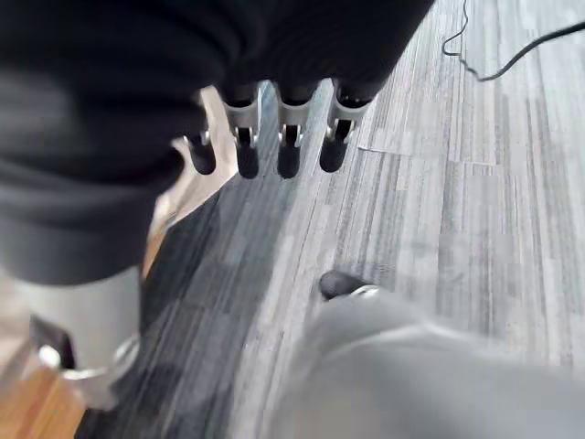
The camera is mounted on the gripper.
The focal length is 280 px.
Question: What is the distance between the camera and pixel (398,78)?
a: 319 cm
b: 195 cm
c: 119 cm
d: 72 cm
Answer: d

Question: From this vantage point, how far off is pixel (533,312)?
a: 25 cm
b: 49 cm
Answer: b

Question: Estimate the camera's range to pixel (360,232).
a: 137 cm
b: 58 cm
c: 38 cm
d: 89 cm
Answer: b

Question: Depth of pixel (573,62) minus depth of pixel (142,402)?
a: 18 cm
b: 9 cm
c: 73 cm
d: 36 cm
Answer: a

